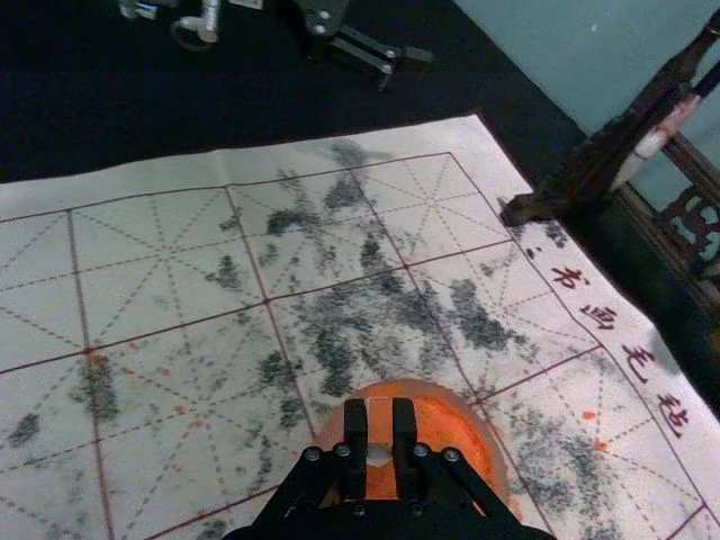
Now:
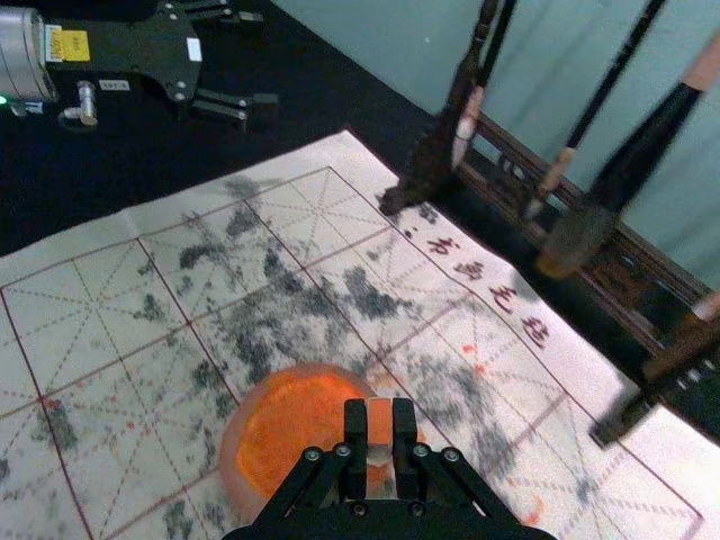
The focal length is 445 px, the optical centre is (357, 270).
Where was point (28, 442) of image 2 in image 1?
[65, 401]
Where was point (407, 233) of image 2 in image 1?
[529, 252]
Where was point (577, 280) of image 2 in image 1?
out of view
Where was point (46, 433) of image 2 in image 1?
[86, 395]
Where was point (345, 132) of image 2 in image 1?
[474, 116]
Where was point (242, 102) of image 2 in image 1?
[390, 53]
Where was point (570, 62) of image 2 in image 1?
out of view
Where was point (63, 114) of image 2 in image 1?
[179, 23]
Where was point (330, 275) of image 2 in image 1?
[435, 281]
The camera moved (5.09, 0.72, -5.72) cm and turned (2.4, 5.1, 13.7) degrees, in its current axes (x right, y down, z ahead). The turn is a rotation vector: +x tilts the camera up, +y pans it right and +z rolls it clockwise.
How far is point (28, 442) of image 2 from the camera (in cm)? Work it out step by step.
Same point in image 1: (65, 401)
Lens distortion: small
Without the rotation = (65, 401) rotated by (-2.4, -5.1, -13.7) degrees = (45, 507)
Disparity in y = 507 - 442 = 65 px
Pixels from centre = 507 - 270 = 237 px
Depth = (focal length * move down - pixels from centre * move ahead) / disparity = (445 * 0.72 - 237 * (-5.72)) / 65 = (320.4 - (-1355.64)) / 65 = 1676.04 / 65 = 25.8 cm
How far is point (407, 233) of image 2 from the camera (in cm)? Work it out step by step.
Same point in image 1: (529, 252)
Lens distortion: small
Without the rotation = (529, 252) rotated by (-2.4, -5.1, -13.7) degrees = (478, 236)
Disparity in x = 478 - 407 = 71 px
Pixels from centre = 478 - 357 = 121 px
Depth = (focal length * move right - pixels from centre * move ahead) / disparity = (445 * 5.09 - 121 * (-5.72)) / 71 = (2265.05 - (-692.12)) / 71 = 2957.17 / 71 = 41.7 cm
